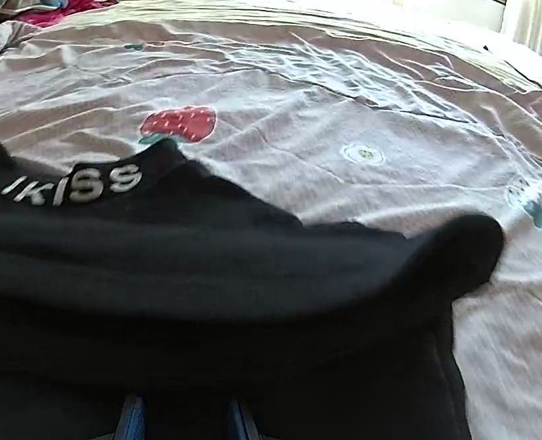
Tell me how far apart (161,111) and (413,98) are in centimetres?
25.9

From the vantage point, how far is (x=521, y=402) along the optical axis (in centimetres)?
14.6

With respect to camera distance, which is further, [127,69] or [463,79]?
[463,79]

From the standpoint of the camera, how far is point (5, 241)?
0.133 metres

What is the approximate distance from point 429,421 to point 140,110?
1.032 ft

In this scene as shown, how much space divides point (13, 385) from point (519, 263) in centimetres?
26.8

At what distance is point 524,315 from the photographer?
7.39 inches

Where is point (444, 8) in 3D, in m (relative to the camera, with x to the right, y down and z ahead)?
(1.135, -1.365, 2.169)

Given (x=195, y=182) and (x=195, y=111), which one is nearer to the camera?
(x=195, y=182)

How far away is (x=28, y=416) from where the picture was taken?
99 mm

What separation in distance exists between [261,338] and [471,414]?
0.099 meters

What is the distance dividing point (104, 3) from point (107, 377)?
115.2 cm

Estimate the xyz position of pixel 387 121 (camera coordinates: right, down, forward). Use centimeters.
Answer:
(10.6, -9.2, 35.5)

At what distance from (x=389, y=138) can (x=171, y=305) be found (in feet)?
0.874

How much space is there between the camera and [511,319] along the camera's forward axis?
185 millimetres

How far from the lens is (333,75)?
0.435 metres

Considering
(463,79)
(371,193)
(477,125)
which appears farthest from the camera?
(463,79)

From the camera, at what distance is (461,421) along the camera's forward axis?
119 mm

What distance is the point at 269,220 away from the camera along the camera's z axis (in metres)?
0.213

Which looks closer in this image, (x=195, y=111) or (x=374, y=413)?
(x=374, y=413)

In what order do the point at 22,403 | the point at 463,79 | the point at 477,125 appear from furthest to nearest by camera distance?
the point at 463,79
the point at 477,125
the point at 22,403

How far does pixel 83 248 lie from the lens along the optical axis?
0.132 meters

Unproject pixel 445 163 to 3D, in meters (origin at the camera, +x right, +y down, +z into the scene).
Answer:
(0.142, -0.050, 0.310)
